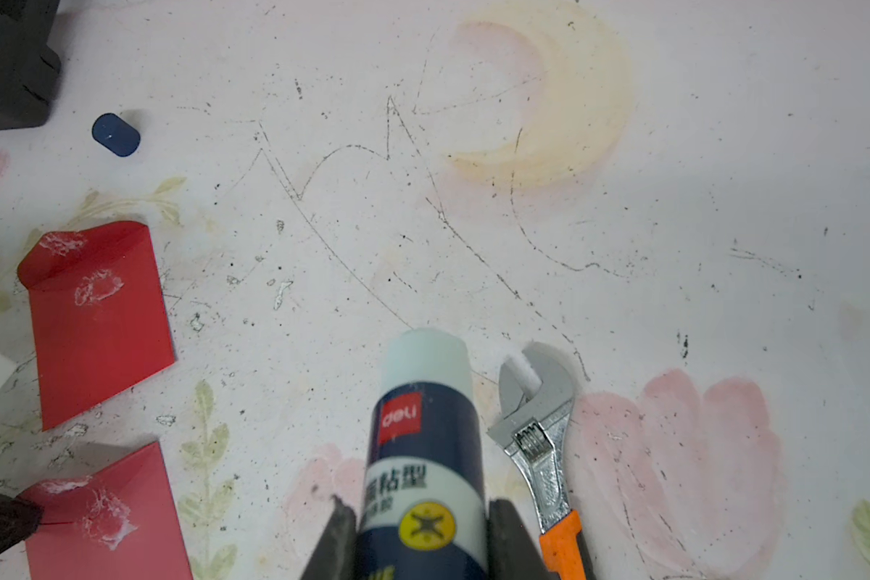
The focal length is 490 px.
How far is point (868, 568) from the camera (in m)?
0.240
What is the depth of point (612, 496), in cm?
27.0
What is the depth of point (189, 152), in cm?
39.8
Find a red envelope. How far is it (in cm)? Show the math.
Pixel: (90, 276)
Opposite edges: (82, 231), (110, 397)
Apparent size = √((110 - 82)² + (397 - 231)²) = 168 px
Physical size ≈ 11.9 cm
Distance from the camera = focal length × physical size / apparent size = 490 × 11.9 / 168 = 34.7 cm
